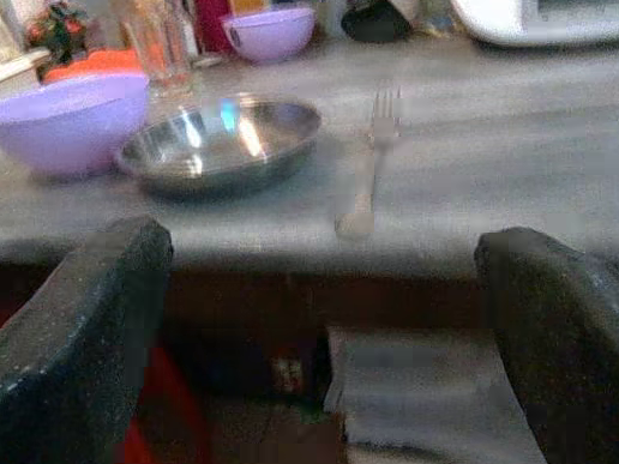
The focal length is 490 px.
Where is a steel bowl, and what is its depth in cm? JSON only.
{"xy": [216, 144], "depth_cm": 40.0}
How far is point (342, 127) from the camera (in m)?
0.409
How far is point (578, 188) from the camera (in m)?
0.262
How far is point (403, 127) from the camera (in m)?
0.389
